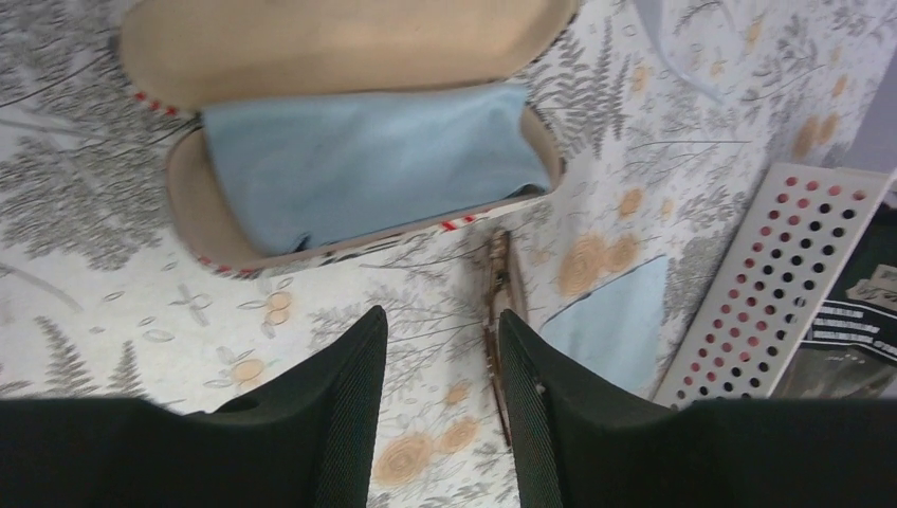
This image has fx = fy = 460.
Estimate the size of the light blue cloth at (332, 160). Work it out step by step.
Real size ≈ 13.1 cm
Edge pixels: (220, 185), (519, 121)
Size in the image = √((519 - 220)² + (185 - 121)²) = 306 px
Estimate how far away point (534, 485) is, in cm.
8.8
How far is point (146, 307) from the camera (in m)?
0.176
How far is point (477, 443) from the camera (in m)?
0.324
